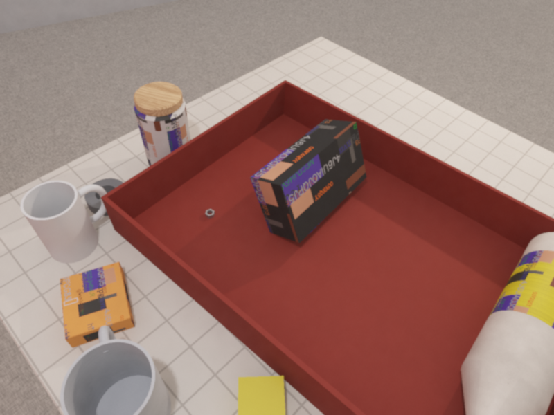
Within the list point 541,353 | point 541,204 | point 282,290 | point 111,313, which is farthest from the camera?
point 541,204

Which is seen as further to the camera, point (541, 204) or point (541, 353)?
point (541, 204)

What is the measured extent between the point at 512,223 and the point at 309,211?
31.1 centimetres

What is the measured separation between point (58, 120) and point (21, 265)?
1590mm

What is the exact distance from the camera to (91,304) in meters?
0.523

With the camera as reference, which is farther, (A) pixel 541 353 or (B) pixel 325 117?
(B) pixel 325 117

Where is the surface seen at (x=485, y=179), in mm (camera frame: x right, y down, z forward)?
(371, -50, 741)

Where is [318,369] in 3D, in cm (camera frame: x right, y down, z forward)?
(5.0, 19.8, 50.8)

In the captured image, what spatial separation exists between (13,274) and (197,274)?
277 mm

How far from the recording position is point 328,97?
0.880 m

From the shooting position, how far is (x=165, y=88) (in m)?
0.634

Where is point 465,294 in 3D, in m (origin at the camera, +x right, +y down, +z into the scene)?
(0.265, 0.123, 0.585)

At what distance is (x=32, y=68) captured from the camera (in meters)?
2.209

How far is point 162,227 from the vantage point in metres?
0.636

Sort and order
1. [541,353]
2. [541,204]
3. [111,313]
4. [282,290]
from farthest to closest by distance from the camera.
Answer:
1. [541,204]
2. [282,290]
3. [111,313]
4. [541,353]

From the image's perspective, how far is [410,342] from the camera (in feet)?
1.758

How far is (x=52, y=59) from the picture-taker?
2.273m

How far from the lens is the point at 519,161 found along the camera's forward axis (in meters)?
0.776

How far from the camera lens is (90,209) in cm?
65.0

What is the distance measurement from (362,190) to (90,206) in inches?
17.18

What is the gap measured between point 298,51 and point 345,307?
666 millimetres

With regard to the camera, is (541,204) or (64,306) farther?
(541,204)

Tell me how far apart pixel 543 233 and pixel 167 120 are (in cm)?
57.4
